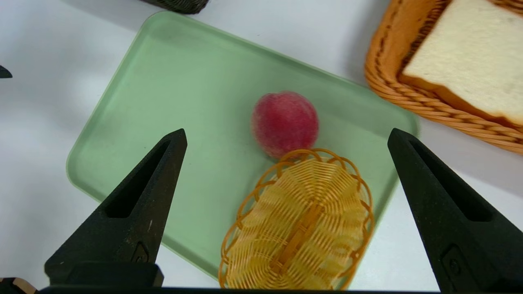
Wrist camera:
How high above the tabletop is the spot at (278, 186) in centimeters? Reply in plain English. Its height is 3.7 centimeters.
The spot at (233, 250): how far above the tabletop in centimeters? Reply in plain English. It's 4.9 centimeters up.
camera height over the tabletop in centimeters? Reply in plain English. It's 31.0 centimeters up.
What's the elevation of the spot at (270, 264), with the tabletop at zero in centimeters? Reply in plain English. Its height is 2.1 centimeters.
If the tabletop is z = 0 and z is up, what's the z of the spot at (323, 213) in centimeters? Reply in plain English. It's 1.7 centimeters up.
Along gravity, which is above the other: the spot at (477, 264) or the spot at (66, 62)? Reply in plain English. The spot at (477, 264) is higher.
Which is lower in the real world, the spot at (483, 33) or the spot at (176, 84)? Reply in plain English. The spot at (176, 84) is lower.
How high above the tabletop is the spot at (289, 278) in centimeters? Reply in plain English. It's 1.8 centimeters up.
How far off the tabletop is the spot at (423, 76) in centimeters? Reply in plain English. Its height is 3.9 centimeters.
